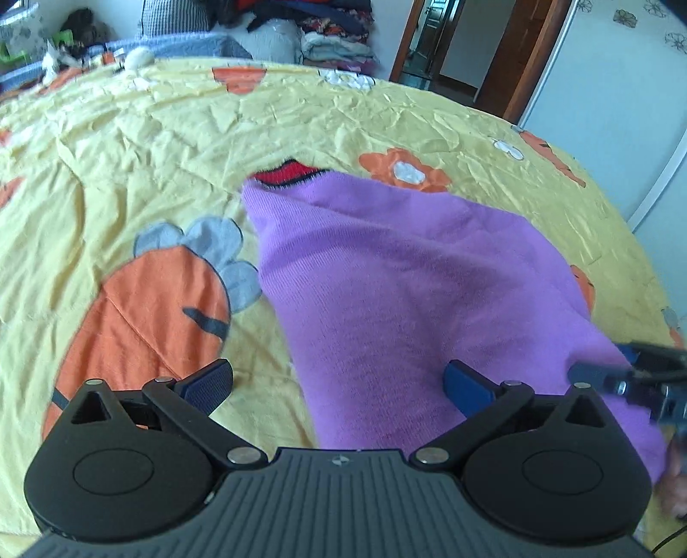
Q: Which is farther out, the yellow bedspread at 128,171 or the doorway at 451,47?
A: doorway
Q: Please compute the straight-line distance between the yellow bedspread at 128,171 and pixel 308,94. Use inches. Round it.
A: 11
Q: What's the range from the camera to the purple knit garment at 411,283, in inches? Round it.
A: 7
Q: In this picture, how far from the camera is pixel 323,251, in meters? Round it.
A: 0.17
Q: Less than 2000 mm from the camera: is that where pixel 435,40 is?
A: no
